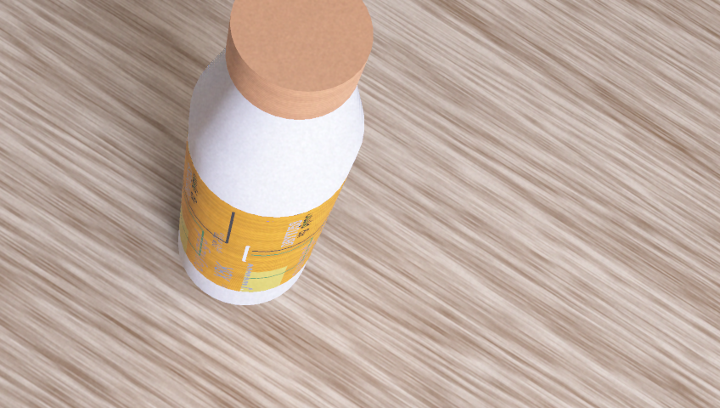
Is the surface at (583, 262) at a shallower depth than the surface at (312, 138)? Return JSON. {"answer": false}
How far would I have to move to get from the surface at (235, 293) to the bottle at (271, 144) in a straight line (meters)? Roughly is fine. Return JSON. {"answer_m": 0.10}
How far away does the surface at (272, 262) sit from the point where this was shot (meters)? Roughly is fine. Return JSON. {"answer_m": 0.28}
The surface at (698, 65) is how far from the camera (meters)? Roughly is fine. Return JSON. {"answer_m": 0.39}
